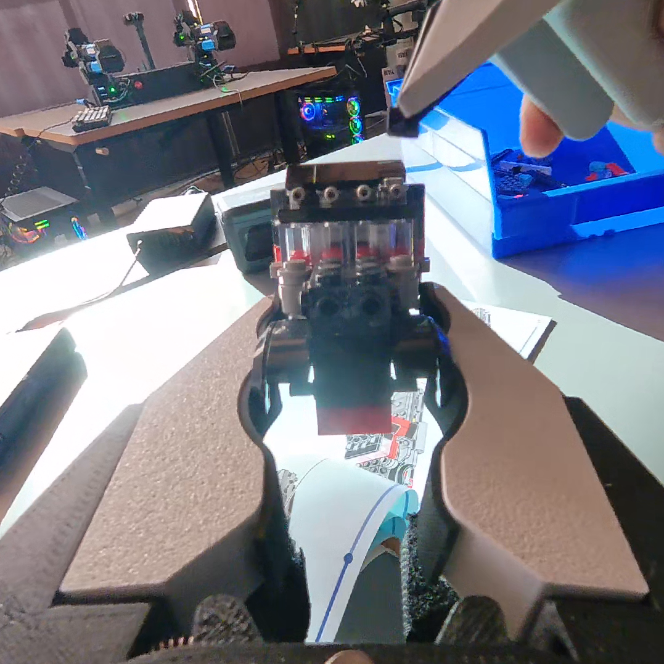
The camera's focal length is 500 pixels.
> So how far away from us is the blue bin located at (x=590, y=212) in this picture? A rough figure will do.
38 cm
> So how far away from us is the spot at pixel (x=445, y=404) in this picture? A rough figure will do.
10 cm
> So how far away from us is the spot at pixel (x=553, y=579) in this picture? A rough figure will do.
6 cm
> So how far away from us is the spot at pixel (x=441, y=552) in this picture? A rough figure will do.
7 cm
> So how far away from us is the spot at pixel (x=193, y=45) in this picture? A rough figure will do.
253 cm
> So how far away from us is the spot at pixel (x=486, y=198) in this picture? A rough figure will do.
37 cm
